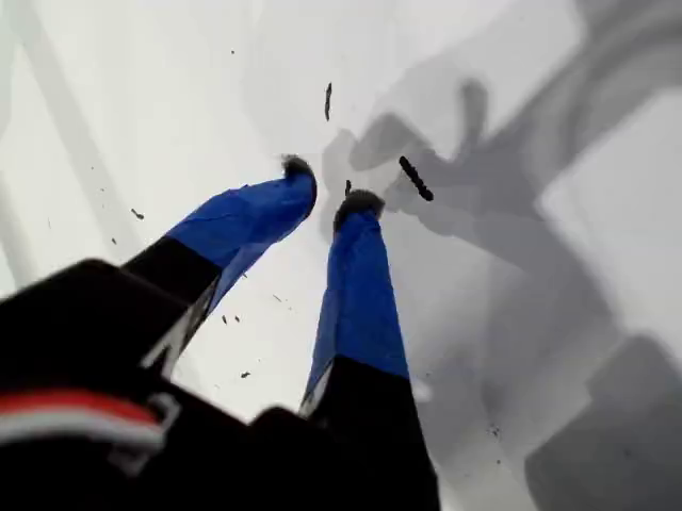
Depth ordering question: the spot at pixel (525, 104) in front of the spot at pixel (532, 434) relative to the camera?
yes

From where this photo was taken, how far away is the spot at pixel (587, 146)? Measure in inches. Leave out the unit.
4.4

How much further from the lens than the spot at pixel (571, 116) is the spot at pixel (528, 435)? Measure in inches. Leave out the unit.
1.3

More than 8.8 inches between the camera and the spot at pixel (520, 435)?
no

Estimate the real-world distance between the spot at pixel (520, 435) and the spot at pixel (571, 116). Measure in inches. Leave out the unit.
3.4

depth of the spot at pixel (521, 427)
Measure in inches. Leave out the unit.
5.7

